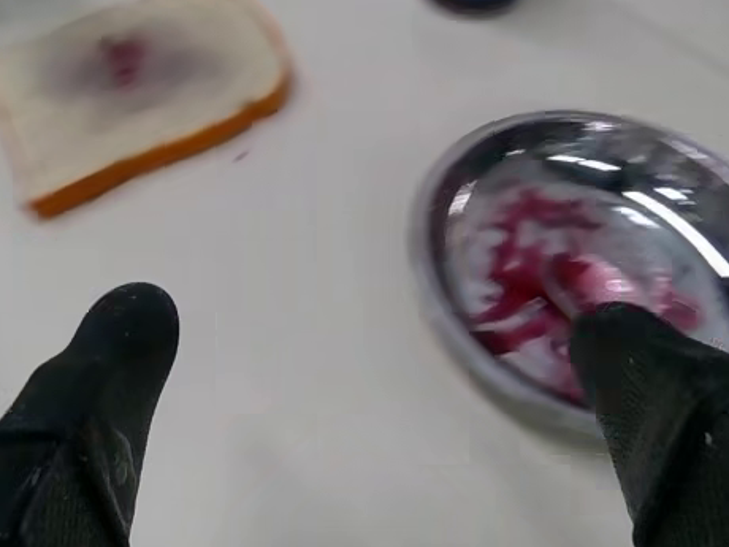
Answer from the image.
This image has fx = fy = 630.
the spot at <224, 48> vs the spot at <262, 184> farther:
the spot at <224, 48>
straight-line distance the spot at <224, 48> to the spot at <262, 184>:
8.5 cm
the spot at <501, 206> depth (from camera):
25.1 cm
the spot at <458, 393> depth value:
21.3 cm
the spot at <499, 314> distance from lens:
22.2 cm
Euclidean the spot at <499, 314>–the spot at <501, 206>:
5.0 cm
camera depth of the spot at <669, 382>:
7.9 cm
